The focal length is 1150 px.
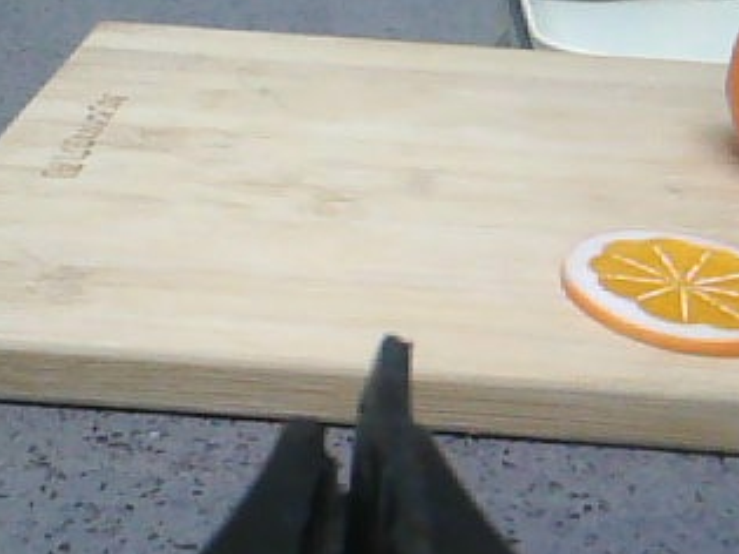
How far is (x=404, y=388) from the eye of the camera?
0.419 feet

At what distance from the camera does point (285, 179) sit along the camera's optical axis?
0.336m

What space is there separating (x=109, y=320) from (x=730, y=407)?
139 millimetres

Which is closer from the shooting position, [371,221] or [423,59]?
[371,221]

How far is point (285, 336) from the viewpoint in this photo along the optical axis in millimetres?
260

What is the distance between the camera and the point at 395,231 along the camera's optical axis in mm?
310

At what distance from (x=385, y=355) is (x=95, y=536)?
4.24 inches

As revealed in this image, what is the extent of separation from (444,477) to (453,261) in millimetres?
192

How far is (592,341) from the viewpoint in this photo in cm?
26.6

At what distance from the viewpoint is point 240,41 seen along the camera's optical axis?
45.1 centimetres

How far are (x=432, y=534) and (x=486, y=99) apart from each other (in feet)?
1.069

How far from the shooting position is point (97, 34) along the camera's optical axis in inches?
17.57

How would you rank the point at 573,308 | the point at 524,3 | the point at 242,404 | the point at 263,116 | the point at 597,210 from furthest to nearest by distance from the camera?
the point at 524,3 → the point at 263,116 → the point at 597,210 → the point at 573,308 → the point at 242,404

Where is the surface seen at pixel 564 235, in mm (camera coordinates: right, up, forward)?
(53, 11, 313)

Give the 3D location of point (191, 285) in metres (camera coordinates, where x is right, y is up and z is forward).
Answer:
(-0.043, -0.002, 0.278)

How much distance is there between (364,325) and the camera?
26.7 centimetres

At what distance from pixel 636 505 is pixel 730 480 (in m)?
0.024

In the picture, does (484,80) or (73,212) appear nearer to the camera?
(73,212)

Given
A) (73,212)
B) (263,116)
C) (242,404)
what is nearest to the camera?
(242,404)

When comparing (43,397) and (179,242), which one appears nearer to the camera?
(43,397)

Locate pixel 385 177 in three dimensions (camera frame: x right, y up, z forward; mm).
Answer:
(5, 30, 342)

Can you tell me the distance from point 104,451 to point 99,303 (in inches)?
1.55

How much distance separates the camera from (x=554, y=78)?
43.0 cm
